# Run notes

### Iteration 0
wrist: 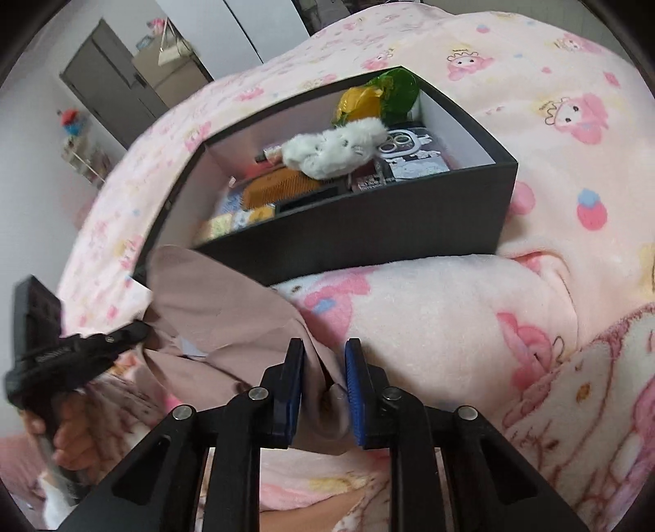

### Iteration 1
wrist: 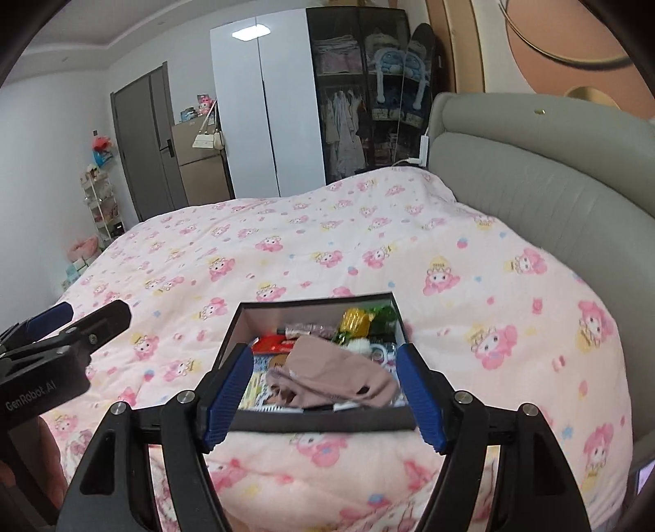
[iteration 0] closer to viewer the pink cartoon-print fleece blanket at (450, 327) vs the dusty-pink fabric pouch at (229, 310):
The pink cartoon-print fleece blanket.
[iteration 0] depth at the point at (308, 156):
8 inches.
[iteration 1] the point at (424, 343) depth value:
17 inches.
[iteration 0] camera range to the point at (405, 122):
10 inches.
